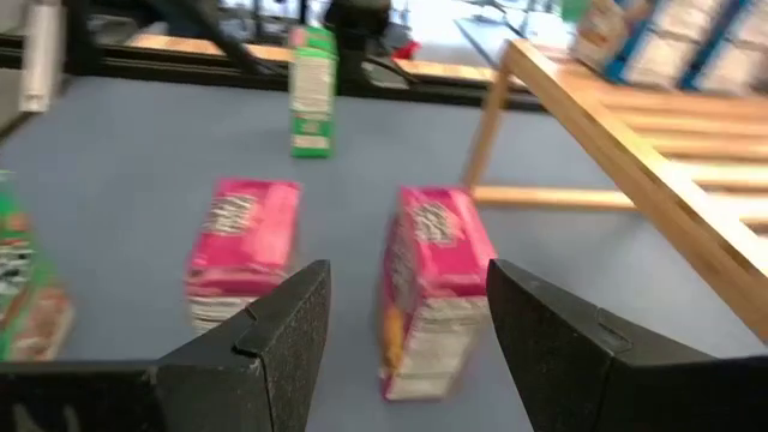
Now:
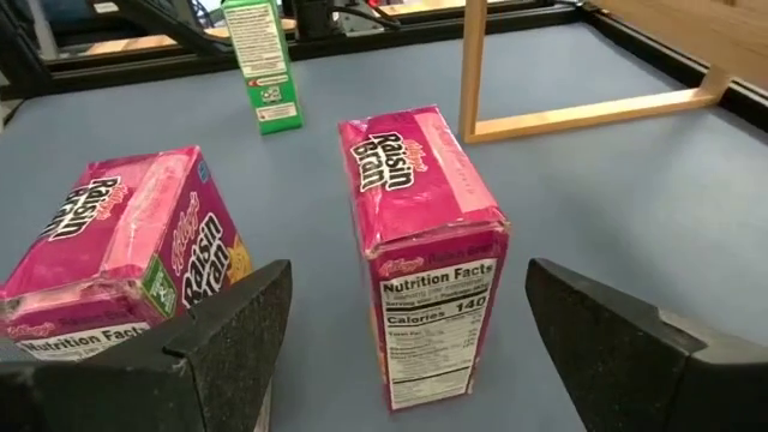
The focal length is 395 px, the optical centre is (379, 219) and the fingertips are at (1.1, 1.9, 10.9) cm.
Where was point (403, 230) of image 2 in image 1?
[445, 270]
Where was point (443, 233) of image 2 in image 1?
[467, 277]
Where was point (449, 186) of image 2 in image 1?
[474, 248]
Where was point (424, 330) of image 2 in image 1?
[435, 337]
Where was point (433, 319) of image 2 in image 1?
[443, 330]
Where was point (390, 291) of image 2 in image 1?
[426, 306]
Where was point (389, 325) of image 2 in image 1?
[415, 330]
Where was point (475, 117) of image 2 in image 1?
[476, 181]
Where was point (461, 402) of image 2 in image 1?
[436, 403]
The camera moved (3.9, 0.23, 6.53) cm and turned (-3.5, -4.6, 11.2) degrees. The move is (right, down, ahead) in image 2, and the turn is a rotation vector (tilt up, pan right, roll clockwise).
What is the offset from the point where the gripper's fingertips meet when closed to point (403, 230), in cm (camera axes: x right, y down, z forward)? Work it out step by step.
Match in image 1: (445, 270)
Lens distortion: small
With the camera's turn undone = (445, 270) rotated by (3.5, 4.6, -11.2) degrees = (484, 229)
Shift in x = 484 - 403 = 81 px
Pixels from centre = 484 - 379 = 105 px
Depth = (focal length * move right - pixels from centre * move ahead) / shift = (395 * 3.9 - 105 * 6.53) / 81 = (1540.5 - 685.65) / 81 = 854.85 / 81 = 10.6 cm
Right of the camera = (x - centre x) * depth / focal length = (403 - 379) * 10.6 / 395 = 0.6 cm
Down from the camera = (y - centre y) * depth / focal length = (230 - 219) * 10.6 / 395 = 0.3 cm
From the fingertips = (right, down, depth) - fingertips = (0.6, 0.3, 10.6) - (1.1, 1.9, 10.9) = (-0.5, -1.6, -0.3) cm
Would the fingertips close on that exact spot? maybe
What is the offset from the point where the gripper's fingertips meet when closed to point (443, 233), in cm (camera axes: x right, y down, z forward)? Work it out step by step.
Match in image 1: (467, 277)
Lens distortion: small
With the camera's turn undone = (467, 277) rotated by (3.5, 4.6, -11.2) degrees = (508, 232)
Shift in x = 508 - 443 = 65 px
Pixels from centre = 508 - 379 = 129 px
Depth = (focal length * move right - pixels from centre * move ahead) / shift = (395 * 3.9 - 129 * 6.53) / 65 = (1540.5 - 842.37) / 65 = 698.13 / 65 = 10.7 cm
Right of the camera = (x - centre x) * depth / focal length = (443 - 379) * 10.7 / 395 = 1.7 cm
Down from the camera = (y - centre y) * depth / focal length = (233 - 219) * 10.7 / 395 = 0.4 cm
From the fingertips = (right, down, depth) - fingertips = (1.7, 0.4, 10.7) - (1.1, 1.9, 10.9) = (0.6, -1.5, -0.2) cm
Would the fingertips close on that exact spot? maybe
